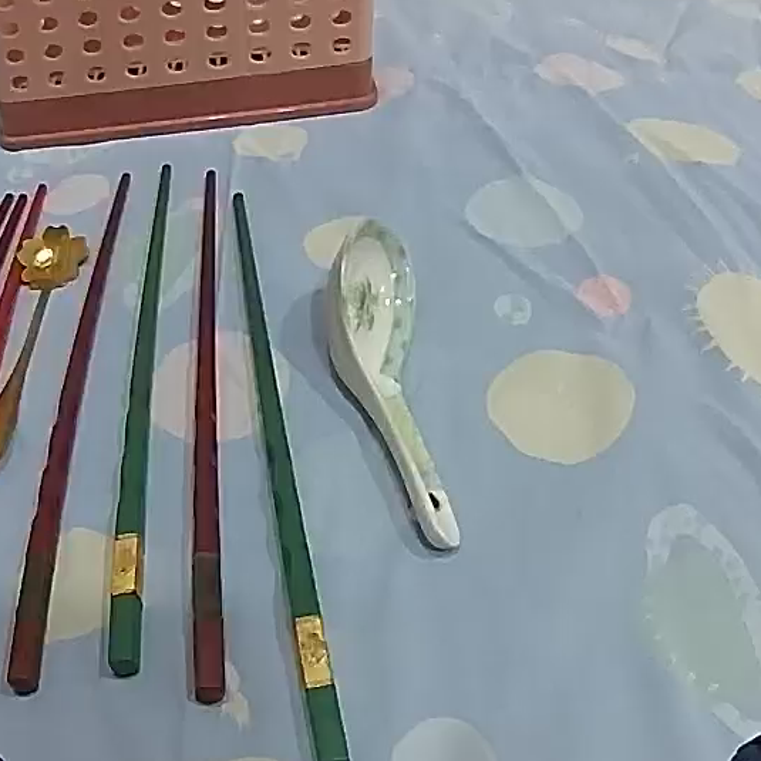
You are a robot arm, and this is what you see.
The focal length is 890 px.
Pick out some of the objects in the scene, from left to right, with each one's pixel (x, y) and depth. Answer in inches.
1. red chopstick: [29, 633], 8.4 in
2. green chopstick: [125, 613], 8.4 in
3. red chopstick: [206, 642], 8.3 in
4. white ceramic spoon: [370, 288], 11.3 in

